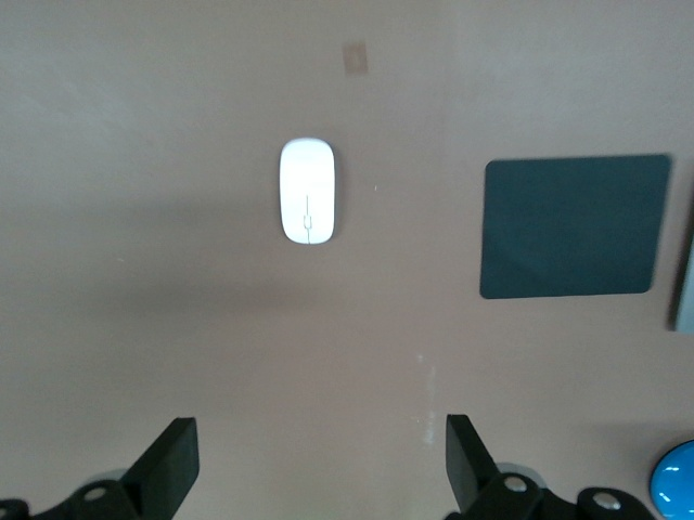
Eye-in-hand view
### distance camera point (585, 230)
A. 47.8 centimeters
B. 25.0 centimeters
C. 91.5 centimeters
A

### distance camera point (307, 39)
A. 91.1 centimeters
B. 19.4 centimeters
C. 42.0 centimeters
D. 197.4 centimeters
C

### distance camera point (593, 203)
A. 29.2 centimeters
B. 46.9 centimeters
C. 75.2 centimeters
B

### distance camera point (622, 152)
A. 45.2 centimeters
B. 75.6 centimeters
A

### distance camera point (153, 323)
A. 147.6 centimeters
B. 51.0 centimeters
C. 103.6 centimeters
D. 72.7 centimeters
B

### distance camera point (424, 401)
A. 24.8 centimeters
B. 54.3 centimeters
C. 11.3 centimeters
B

